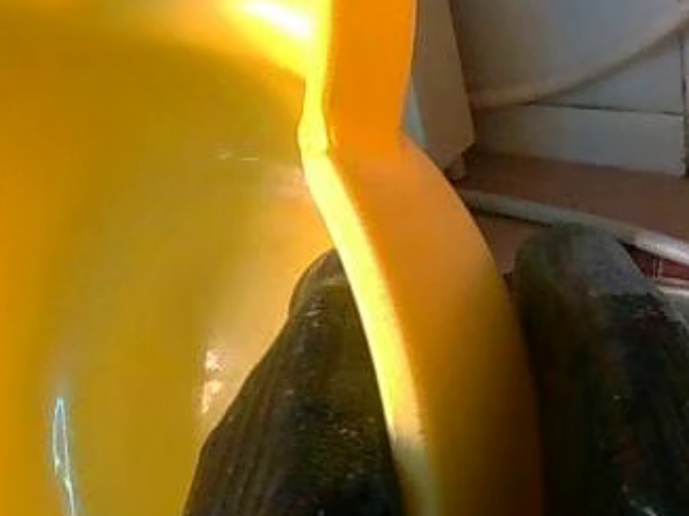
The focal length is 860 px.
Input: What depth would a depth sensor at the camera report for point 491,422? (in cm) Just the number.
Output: 6.8
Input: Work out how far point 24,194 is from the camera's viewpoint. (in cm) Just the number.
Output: 14.8
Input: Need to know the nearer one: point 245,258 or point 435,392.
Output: point 435,392
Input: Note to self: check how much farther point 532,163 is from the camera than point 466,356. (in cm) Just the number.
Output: 42.5
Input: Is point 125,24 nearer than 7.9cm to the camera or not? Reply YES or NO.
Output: NO
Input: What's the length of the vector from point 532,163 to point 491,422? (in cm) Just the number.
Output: 44.1
